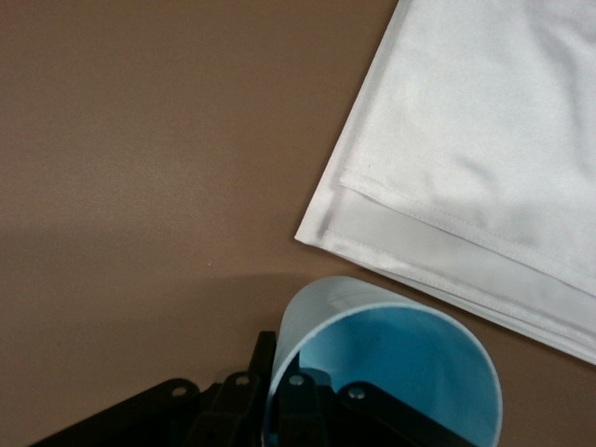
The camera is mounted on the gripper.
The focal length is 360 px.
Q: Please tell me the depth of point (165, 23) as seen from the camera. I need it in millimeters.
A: The camera is 216 millimeters from point (165, 23).
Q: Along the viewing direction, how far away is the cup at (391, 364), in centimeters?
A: It's about 18.8 centimeters away.
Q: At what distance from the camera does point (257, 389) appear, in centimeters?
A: Looks like 11.4 centimeters.
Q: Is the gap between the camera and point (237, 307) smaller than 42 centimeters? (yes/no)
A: yes
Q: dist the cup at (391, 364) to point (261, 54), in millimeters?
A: It comes to 194 millimeters.
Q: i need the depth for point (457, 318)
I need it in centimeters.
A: Close to 23.2 centimeters.
